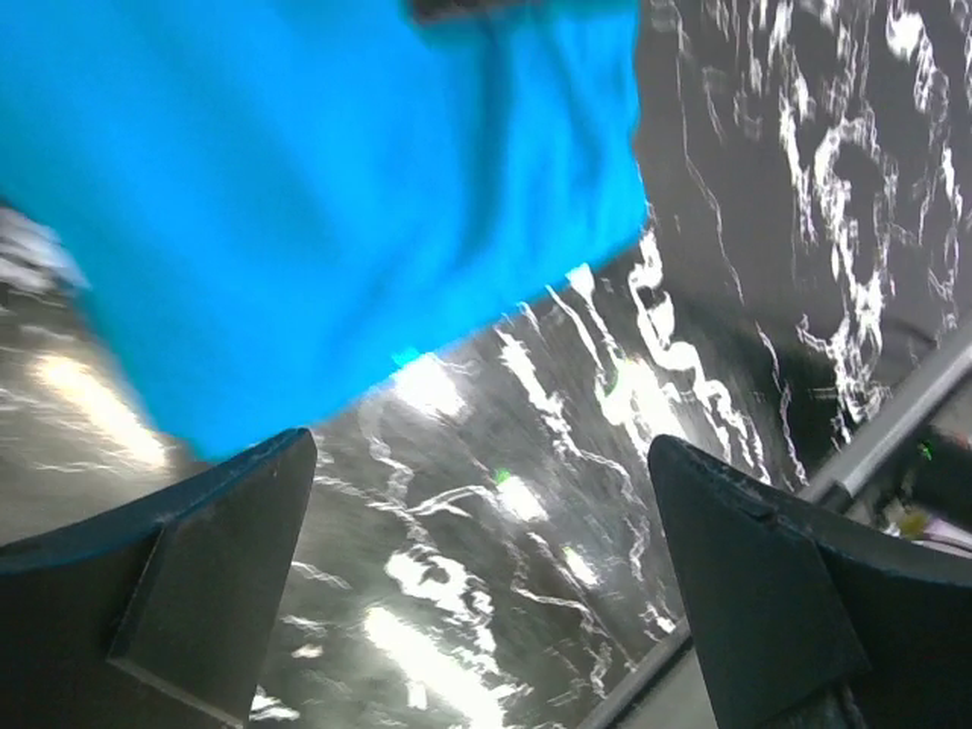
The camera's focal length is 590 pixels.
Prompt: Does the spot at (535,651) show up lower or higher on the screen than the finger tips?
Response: The spot at (535,651) is lower in the image.

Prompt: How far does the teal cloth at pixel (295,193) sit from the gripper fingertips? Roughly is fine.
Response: My estimate: 10 centimetres.

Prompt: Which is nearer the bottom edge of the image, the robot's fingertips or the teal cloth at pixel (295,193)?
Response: The robot's fingertips are closer to the bottom edge than the teal cloth at pixel (295,193).

